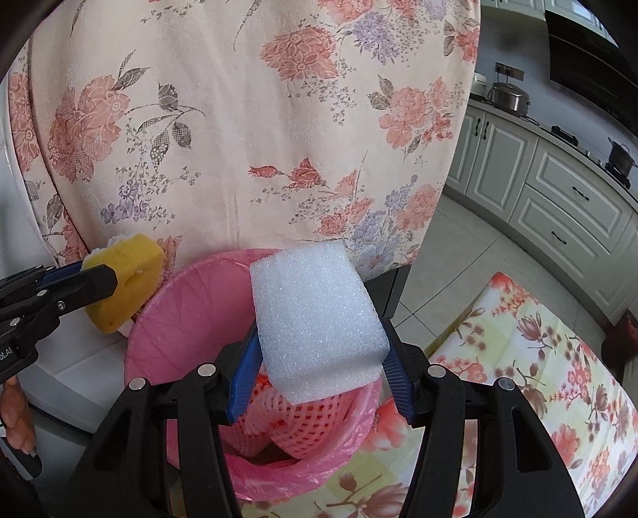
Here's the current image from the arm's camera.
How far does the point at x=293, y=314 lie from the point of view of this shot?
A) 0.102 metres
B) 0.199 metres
A)
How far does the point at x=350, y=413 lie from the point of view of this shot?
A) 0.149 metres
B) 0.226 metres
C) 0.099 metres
A)
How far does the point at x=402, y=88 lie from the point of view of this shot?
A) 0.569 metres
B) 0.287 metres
B)
